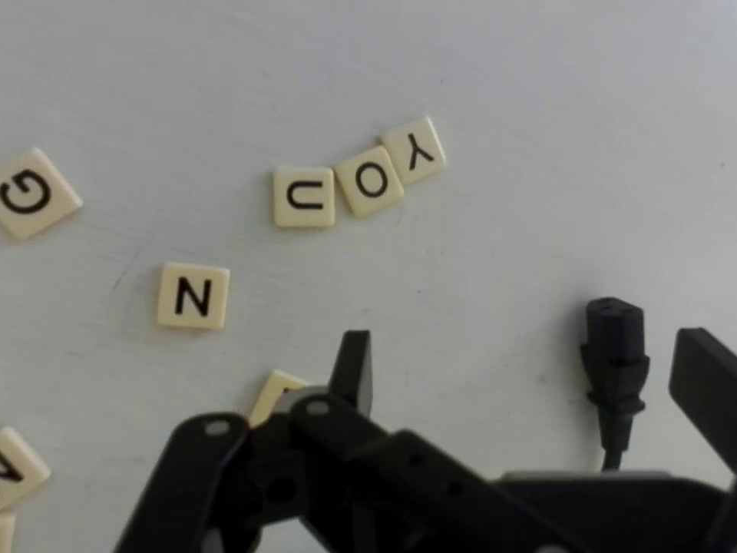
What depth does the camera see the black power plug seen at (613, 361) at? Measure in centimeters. 20.4 cm
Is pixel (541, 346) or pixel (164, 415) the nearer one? Pixel (164, 415)
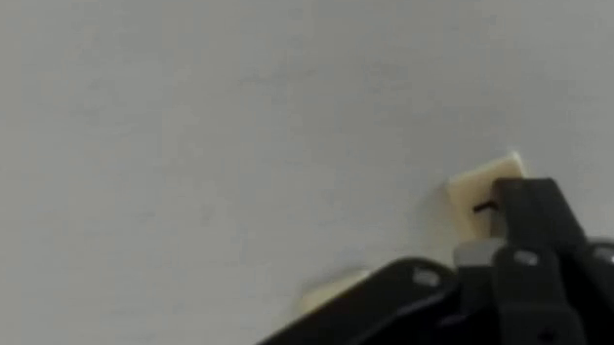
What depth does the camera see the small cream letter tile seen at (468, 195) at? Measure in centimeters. 17.0 cm
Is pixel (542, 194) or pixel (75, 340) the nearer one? Pixel (542, 194)
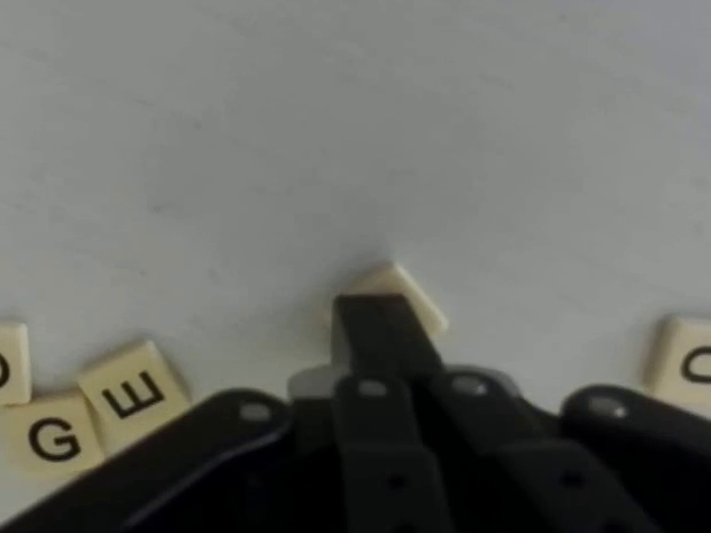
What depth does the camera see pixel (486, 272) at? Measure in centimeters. 17.6 cm
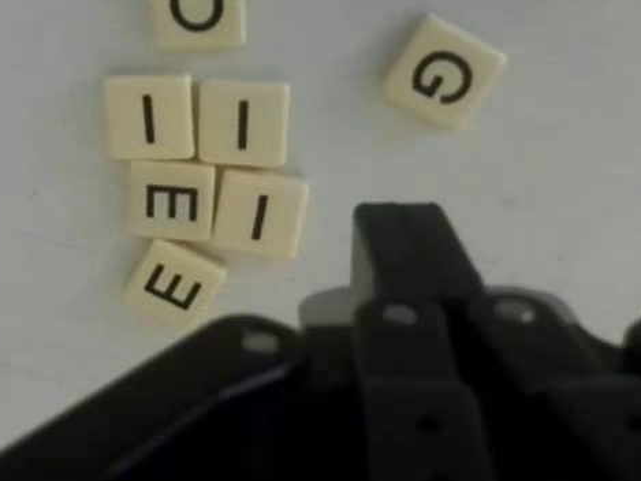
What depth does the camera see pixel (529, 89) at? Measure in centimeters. 20.6 cm
